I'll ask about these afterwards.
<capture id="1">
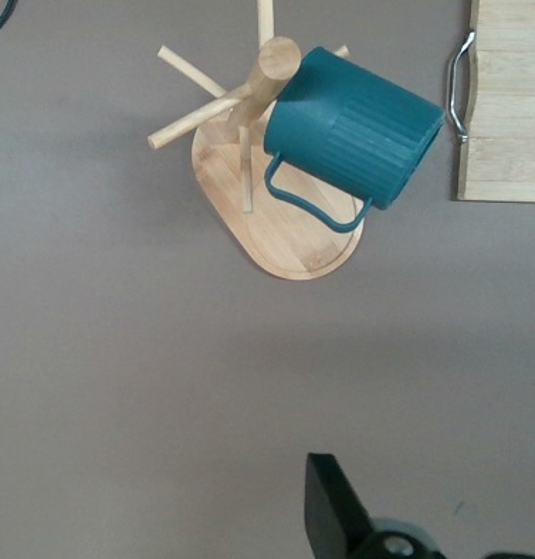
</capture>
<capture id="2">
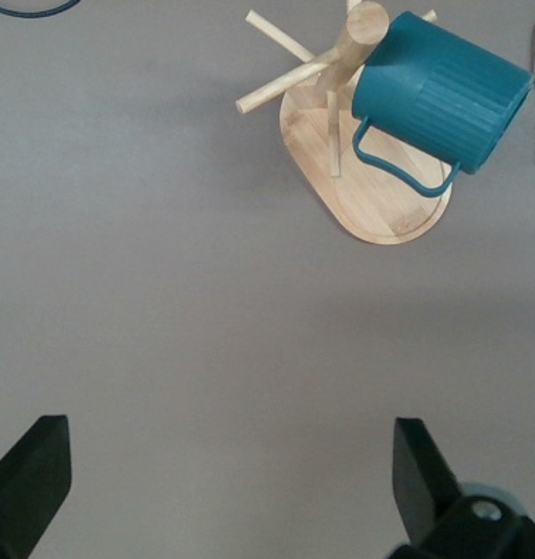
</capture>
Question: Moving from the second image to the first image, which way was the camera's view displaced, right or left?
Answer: right

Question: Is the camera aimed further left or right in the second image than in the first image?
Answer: left

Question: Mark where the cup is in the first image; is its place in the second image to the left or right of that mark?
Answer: right

